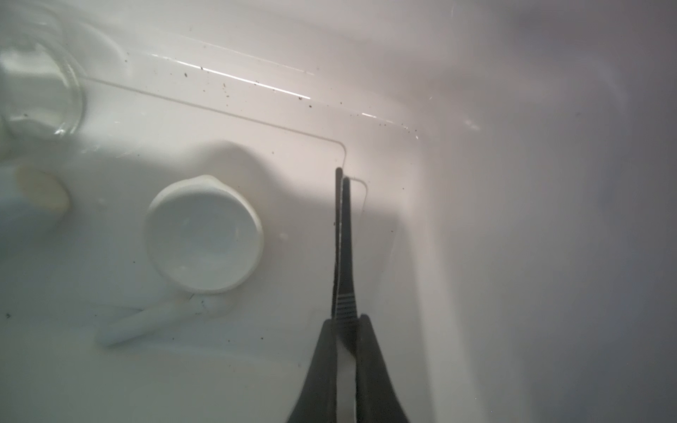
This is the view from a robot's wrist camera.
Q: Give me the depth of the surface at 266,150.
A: Around 15.1 cm.
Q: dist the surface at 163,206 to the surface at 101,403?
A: About 17.5 cm, straight-line.
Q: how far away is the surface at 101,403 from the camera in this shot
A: That's 18.3 cm.
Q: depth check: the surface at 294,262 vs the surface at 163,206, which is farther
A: The surface at 294,262 is more distant.
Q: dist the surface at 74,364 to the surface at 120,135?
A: Approximately 16.5 cm.
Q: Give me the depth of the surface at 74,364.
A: Roughly 17.3 cm.
